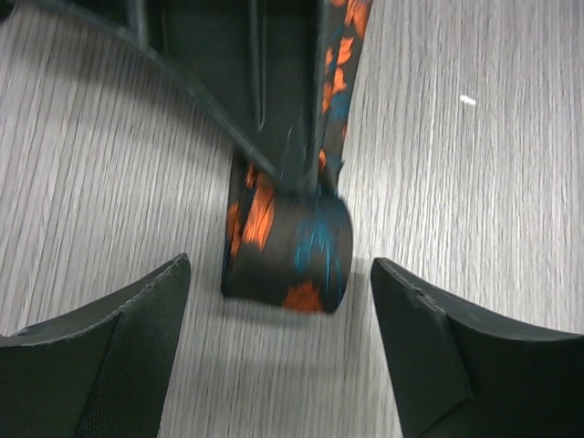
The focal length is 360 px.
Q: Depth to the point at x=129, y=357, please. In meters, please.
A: 0.085 meters
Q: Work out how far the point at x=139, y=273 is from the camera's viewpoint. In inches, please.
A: 5.9 inches
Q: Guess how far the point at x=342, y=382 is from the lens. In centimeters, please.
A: 15.4 centimeters
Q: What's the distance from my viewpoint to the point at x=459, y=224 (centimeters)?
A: 17.2 centimeters
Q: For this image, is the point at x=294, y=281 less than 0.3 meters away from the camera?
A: yes
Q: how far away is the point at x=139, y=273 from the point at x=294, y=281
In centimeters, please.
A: 6.9 centimeters
